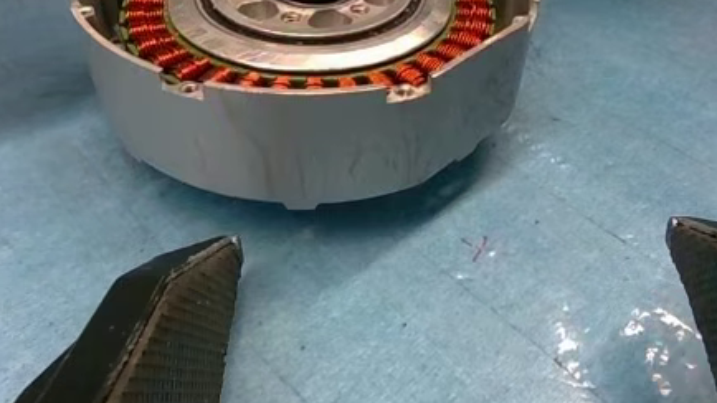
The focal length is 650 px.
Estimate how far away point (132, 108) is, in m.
0.114
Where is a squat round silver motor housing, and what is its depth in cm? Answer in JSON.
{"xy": [291, 147], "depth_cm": 10.8}
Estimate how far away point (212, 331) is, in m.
0.095
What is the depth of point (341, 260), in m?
0.122
